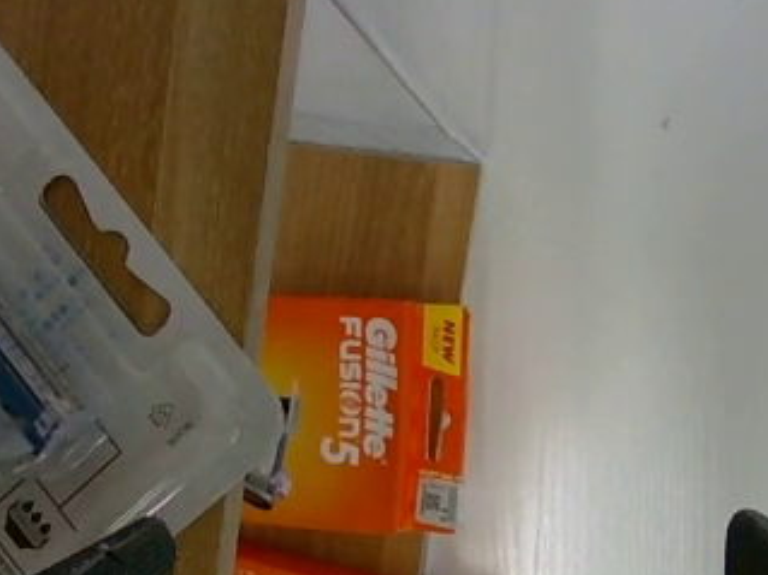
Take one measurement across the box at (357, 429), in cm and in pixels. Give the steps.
Physical size ≈ 9.9 cm
Endpoints: (351, 531), (367, 298)
Size in the image = √((367 − 351)² + (531 − 298)²) = 234 px
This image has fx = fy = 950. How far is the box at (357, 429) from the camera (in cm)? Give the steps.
Distance from the camera = focal length × physical size / size in the image = 950 × 9.9 / 234 = 40.2 cm
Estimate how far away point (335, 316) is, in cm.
39.7
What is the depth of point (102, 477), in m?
0.184
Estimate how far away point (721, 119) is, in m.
0.398
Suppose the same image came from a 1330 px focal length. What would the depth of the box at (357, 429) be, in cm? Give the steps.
Distance from the camera = focal length × physical size / size in the image = 1330 × 9.9 / 234 = 56.3 cm
